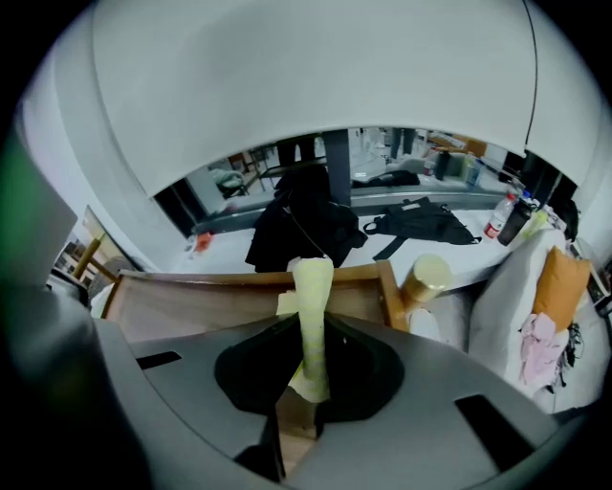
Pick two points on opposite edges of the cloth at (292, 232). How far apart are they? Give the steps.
Real span ≈ 42.3 cm
Edges: (246, 262), (337, 204)
Span in pixels = √((337 - 246)² + (262 - 204)²) = 108 px
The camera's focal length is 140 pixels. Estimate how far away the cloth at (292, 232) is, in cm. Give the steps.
Depth = focal length × real span / span in pixels = 140 × 42.3 / 108 = 54.8 cm
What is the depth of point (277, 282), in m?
0.129
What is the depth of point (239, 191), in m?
1.353
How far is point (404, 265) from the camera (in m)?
0.431
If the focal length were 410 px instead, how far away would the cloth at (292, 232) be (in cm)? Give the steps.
Depth = focal length × real span / span in pixels = 410 × 42.3 / 108 = 160.6 cm
